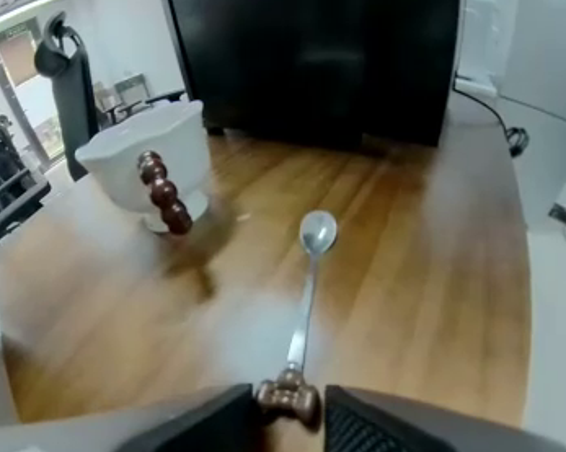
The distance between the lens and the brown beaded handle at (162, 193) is 0.128 m.
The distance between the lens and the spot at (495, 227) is 0.168 m.
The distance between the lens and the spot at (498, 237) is 0.160 m.
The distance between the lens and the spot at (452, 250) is 0.155 m.
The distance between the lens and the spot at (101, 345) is 0.127 m.
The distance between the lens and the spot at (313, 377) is 0.103 m.
